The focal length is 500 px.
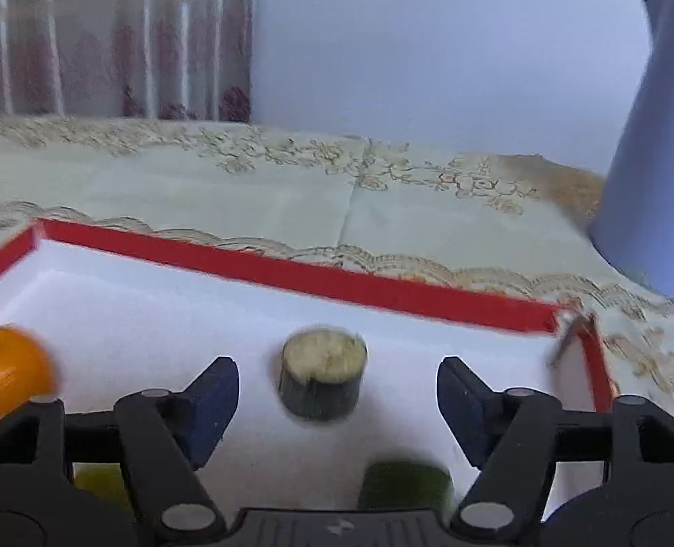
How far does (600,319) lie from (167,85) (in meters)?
1.077

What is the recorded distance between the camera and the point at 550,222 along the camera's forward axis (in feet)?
1.318

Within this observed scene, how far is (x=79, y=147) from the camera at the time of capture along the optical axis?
0.457 m

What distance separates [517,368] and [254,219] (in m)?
0.212

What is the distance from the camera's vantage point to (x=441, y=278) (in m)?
0.316

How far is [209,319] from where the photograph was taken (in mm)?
257

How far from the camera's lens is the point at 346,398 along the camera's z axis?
0.201 m

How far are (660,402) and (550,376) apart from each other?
7.0 cm

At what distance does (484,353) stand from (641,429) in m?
0.170

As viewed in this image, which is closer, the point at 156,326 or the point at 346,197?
the point at 156,326

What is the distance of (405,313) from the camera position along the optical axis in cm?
25.1

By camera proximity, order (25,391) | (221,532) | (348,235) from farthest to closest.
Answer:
1. (348,235)
2. (25,391)
3. (221,532)

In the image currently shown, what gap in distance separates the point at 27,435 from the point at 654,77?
15.94 inches

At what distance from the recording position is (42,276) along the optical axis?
0.901ft

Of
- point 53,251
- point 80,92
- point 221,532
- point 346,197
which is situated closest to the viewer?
point 221,532

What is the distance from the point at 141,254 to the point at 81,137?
0.301m

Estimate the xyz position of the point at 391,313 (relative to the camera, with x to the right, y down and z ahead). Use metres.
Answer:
(0.027, 0.020, 0.252)

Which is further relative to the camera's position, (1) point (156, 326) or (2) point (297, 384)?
(1) point (156, 326)

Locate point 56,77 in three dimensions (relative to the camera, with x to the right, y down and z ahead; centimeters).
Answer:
(-52.7, -36.1, 79.5)

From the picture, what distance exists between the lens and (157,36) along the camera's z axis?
3.282ft

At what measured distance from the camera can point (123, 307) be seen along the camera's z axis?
260 millimetres

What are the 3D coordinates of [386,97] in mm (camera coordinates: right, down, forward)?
(108, -378, 1045)
